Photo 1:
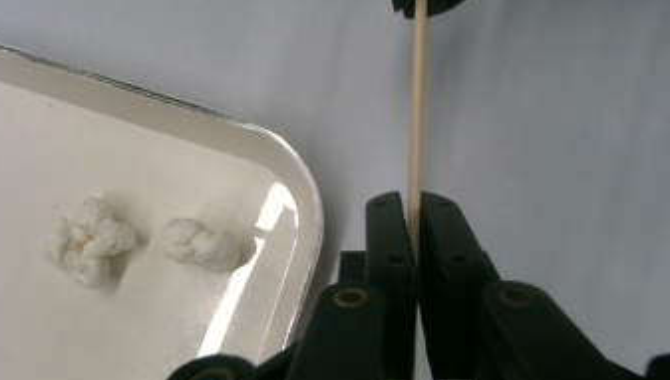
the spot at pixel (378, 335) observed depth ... 2.4 inches.
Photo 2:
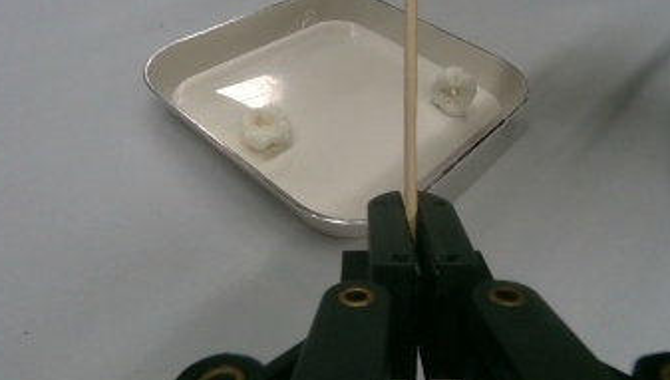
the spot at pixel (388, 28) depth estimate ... 10.6 inches.
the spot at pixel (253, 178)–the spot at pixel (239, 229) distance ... 0.8 inches.
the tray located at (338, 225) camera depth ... 6.1 inches.
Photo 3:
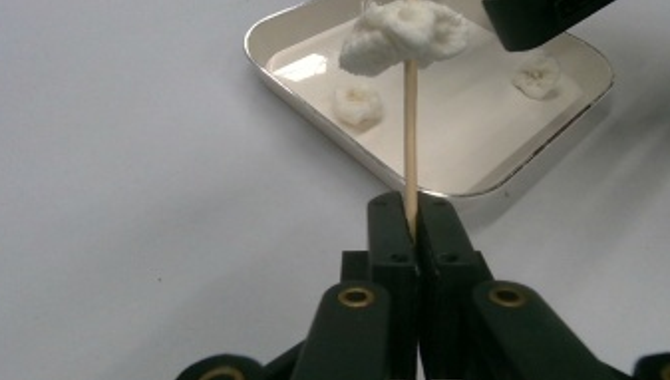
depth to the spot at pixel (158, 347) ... 5.6 inches.
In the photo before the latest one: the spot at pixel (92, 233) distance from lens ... 6.6 inches.
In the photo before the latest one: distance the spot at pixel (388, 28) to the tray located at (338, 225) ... 6.4 inches.
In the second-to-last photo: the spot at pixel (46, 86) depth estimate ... 8.9 inches.
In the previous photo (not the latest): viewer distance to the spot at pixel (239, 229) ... 6.7 inches.
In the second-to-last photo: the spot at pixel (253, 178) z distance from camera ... 6.8 inches.
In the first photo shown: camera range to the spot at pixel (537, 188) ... 5.4 inches.
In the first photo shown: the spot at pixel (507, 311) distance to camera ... 2.5 inches.
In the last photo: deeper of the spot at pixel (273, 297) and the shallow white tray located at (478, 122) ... The shallow white tray located at (478, 122).
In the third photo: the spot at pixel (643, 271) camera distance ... 6.3 inches.
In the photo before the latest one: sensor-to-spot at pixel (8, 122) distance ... 8.1 inches.
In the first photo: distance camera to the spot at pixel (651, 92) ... 5.5 inches.
